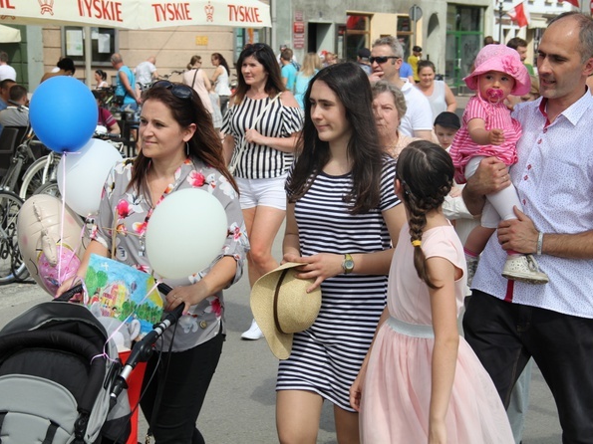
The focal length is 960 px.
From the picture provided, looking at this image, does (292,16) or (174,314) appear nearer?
(174,314)

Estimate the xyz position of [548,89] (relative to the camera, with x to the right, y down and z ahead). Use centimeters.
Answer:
(93, -49, 354)

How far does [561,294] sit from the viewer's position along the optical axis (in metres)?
3.62

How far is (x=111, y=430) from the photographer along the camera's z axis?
3128 millimetres

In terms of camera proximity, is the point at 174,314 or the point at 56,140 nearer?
the point at 174,314

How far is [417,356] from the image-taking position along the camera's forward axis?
3.30 m

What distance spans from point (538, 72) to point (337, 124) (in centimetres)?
79

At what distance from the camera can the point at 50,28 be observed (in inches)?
1105

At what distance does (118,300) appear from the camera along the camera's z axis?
339 centimetres

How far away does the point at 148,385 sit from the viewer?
3.74m

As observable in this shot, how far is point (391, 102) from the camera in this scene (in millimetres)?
5263

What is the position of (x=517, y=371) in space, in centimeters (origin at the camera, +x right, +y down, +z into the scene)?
(88, 60, 383)

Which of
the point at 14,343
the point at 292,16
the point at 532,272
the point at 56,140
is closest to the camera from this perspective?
the point at 14,343

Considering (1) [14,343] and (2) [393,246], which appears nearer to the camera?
(1) [14,343]

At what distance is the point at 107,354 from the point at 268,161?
3770 millimetres

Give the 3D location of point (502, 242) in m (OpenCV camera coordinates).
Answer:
(0.79, 0.08, 3.66)

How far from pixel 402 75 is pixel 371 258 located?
44.0 feet

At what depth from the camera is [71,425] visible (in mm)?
2818

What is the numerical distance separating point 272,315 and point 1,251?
5706 millimetres

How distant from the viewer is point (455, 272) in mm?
3218

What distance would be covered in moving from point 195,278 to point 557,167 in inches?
56.5

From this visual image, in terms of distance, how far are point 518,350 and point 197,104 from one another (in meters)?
1.61

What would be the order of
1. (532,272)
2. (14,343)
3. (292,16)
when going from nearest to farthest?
(14,343) → (532,272) → (292,16)
